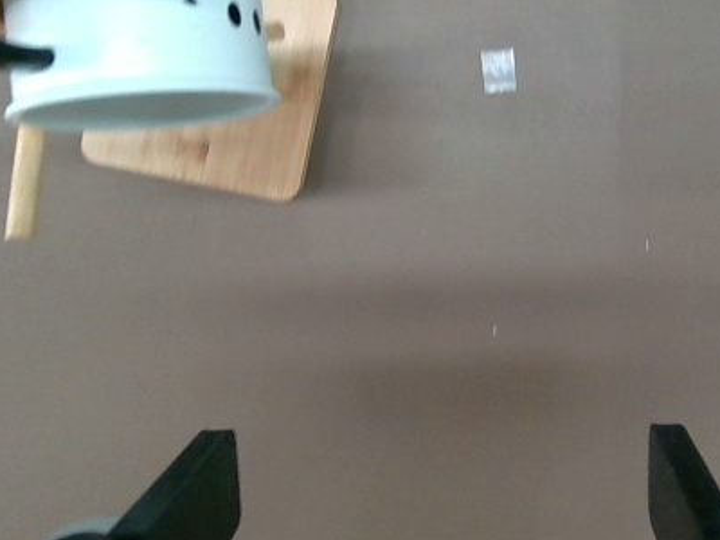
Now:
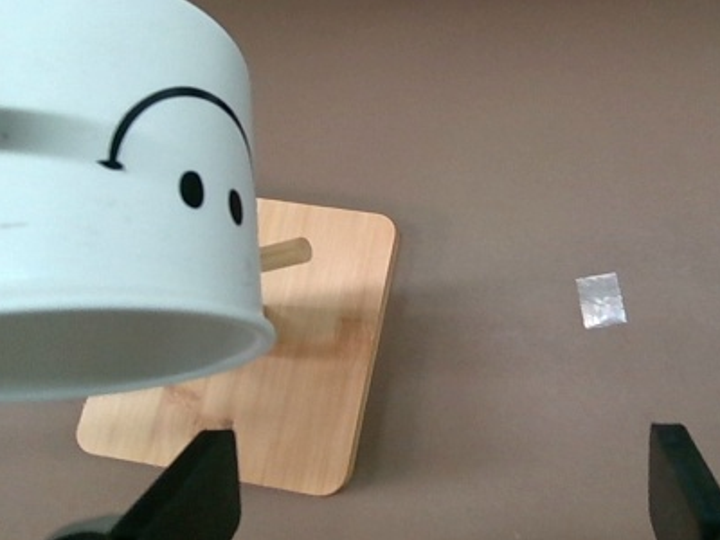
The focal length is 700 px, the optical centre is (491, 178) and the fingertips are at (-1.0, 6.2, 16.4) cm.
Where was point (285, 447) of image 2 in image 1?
[252, 164]
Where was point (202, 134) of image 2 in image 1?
out of view
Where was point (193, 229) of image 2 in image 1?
[237, 40]
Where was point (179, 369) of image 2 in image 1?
[207, 113]
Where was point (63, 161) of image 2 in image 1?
out of view
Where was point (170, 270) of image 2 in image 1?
[227, 66]
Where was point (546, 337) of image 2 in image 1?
[454, 95]
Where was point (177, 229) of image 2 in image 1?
[229, 41]
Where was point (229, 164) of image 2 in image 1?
out of view
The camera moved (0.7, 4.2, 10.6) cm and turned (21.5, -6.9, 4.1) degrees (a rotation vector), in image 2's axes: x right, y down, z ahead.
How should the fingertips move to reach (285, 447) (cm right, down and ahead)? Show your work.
Same point in image 1: (252, 164)
Lens distortion: small
Without the rotation = (252, 164) rotated by (-21.5, 6.9, -4.1) degrees = (340, 449)
Shift in x = 340 - 285 = 55 px
Pixels from centre = 340 - 491 = -151 px
Depth = (focal length × move right - pixels from centre × move ahead) / shift = (700 × 0.7 - (-151) × 10.6) / 55 = (490 - (-1600.6)) / 55 = 2090.6 / 55 = 38.0 cm
Right of the camera ≈ -11.3 cm
Down from the camera ≈ 14.7 cm
Offset = (right, down, depth) - fingertips = (-11.3, 14.7, 38.0) - (-1.0, 6.2, 16.4) = (-10.3, 8.5, 21.6) cm
Between the fingers? no
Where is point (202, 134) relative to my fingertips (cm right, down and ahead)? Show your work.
Same point in image 1: out of view, so can't triangulate
Depth ≈ 17.0 cm
Right of the camera = (x - centre x) × depth / focal length = (202 - 491) × 17.0 / 700 = -7.0 cm
Down from the camera = (y - centre y) × depth / focal length = (134 - 178) × 17.0 / 700 = -1.1 cm
Offset = (right, down, depth) - fingertips = (-7.0, -1.1, 17.0) - (-1.0, 6.2, 16.4) = (-6.0, -7.3, 0.6) cm
Between the fingers? no
